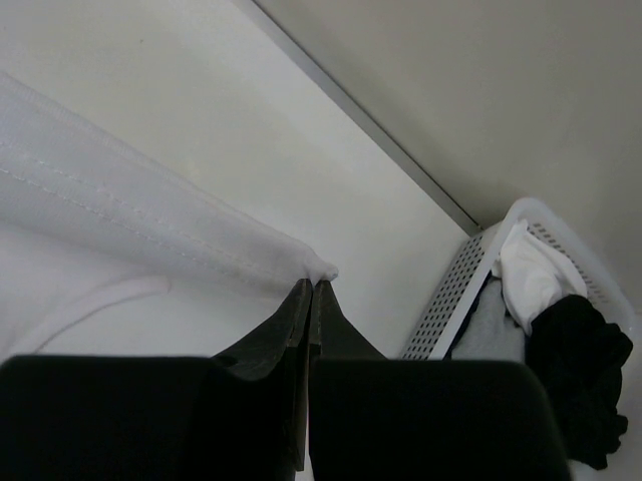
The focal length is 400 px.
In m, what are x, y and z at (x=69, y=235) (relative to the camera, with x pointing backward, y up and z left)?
(-0.339, 0.001, 0.227)

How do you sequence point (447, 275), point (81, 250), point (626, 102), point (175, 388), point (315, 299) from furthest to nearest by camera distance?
point (447, 275), point (81, 250), point (626, 102), point (315, 299), point (175, 388)

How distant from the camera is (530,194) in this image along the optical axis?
1.478 feet

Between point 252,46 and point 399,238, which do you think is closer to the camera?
point 252,46

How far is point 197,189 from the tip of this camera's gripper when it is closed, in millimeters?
276

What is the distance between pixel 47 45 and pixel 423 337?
0.46m

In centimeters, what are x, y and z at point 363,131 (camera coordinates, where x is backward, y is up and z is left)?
(-48.0, 12.9, -4.1)

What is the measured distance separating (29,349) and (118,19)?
1.009ft

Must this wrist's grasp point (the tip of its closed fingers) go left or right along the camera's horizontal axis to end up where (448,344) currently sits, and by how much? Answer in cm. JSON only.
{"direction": "right", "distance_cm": 12.0}

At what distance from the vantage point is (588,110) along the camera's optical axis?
323 millimetres

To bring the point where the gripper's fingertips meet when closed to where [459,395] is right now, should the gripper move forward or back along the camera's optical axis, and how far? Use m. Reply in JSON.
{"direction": "back", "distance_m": 0.118}

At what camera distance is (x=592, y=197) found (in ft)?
1.31

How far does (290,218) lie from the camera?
429 mm

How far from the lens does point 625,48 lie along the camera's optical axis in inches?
10.61

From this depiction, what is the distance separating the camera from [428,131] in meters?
0.46

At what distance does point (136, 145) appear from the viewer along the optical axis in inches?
14.52

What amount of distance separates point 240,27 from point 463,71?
9.42 inches

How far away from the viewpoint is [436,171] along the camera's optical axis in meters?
0.52

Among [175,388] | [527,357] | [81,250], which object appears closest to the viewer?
[175,388]

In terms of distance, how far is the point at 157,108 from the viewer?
14.95 inches

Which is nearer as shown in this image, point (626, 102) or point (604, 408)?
point (626, 102)

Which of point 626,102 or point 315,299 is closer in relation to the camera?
point 315,299

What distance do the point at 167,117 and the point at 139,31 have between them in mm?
86

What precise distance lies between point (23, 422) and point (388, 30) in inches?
16.18

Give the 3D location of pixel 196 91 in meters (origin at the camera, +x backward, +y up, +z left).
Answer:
(-0.396, 0.148, 0.135)

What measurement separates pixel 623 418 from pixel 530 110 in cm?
34.9

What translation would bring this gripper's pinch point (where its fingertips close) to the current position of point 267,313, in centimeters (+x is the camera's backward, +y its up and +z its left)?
(-26.8, -6.1, 6.0)
